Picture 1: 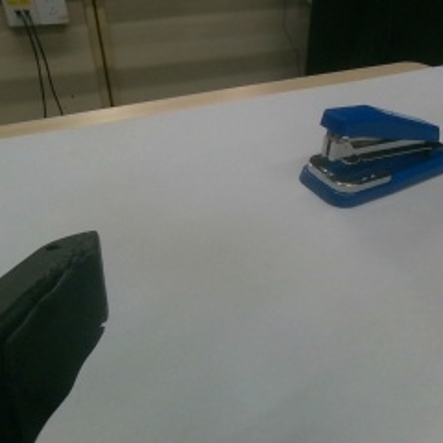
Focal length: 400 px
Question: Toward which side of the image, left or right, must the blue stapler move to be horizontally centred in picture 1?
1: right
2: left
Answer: 2

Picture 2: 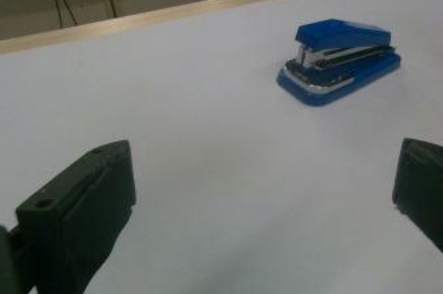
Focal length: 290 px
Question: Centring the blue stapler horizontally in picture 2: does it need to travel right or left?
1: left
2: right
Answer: 1

